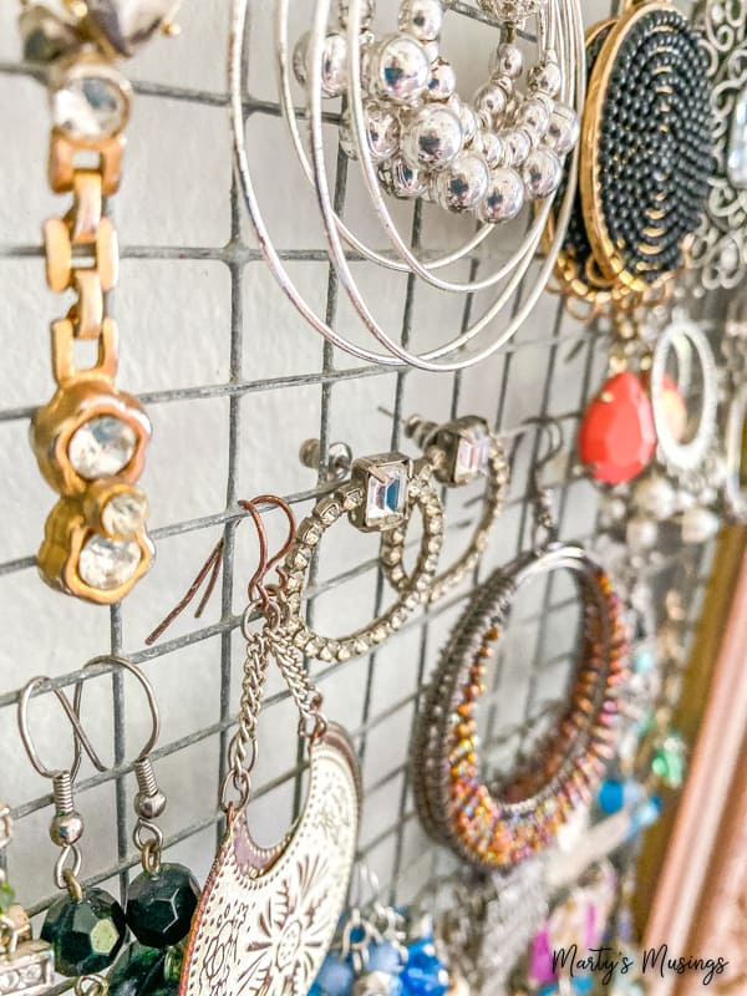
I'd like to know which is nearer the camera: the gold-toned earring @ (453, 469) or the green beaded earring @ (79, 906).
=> Of the gold-toned earring @ (453, 469) and the green beaded earring @ (79, 906), the shallower in depth is the green beaded earring.
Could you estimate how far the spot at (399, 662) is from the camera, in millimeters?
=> In camera coordinates, the spot at (399, 662) has a depth of 209 millimeters.
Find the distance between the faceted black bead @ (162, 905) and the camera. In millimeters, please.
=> From the look of it, the faceted black bead @ (162, 905) is 150 millimeters from the camera.
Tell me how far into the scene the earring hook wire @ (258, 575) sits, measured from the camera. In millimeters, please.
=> The earring hook wire @ (258, 575) appears at a camera distance of 153 millimeters.
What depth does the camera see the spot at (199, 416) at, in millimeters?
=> The scene depth at the spot at (199, 416) is 162 millimeters.
